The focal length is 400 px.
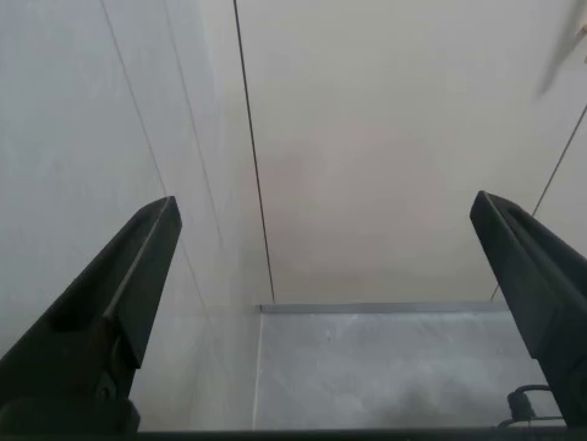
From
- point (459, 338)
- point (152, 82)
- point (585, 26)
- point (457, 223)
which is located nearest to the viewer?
point (152, 82)

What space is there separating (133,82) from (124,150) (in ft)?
0.13

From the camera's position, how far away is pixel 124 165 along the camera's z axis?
212mm

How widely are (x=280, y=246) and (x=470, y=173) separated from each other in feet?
0.93

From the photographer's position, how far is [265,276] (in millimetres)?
655

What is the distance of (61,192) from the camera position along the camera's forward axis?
161mm

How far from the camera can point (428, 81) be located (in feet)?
1.41

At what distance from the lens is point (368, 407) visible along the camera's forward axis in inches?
27.04

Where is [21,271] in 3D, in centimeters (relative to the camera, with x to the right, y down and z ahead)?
(-9.5, 1.8, 14.0)

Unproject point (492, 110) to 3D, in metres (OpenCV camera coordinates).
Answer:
(0.228, -0.126, 0.455)

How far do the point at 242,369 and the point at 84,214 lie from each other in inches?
18.24

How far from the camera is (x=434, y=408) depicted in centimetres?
68.3

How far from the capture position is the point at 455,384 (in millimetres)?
711

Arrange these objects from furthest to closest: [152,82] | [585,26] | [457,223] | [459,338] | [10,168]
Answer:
1. [459,338]
2. [457,223]
3. [585,26]
4. [152,82]
5. [10,168]

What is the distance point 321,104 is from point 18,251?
1.178 ft

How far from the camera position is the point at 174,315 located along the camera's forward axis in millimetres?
296

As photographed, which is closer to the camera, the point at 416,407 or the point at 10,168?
the point at 10,168

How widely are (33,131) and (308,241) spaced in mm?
476

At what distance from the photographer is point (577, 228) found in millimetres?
603

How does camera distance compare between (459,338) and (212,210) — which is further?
(459,338)

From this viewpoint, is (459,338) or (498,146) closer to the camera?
(498,146)

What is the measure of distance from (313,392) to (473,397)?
0.28 meters

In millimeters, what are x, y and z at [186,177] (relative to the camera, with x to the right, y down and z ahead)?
(-84, -34, 313)
